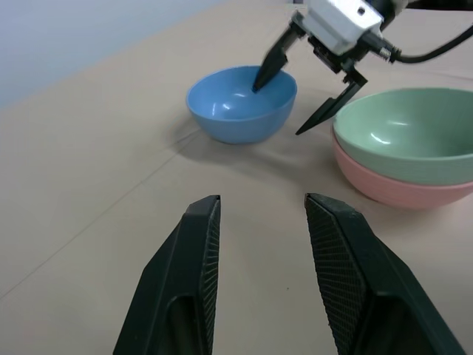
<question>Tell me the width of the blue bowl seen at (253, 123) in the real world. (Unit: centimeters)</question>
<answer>12.5 centimeters, roughly.</answer>
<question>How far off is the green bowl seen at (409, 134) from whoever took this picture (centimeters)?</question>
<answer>30.0 centimeters, roughly.</answer>
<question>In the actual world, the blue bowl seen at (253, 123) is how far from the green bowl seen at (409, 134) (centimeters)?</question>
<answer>Just about 16.2 centimeters.</answer>
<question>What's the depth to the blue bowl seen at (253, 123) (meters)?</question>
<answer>0.314 meters.</answer>
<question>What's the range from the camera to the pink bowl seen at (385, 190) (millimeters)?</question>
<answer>Looks like 234 millimeters.</answer>
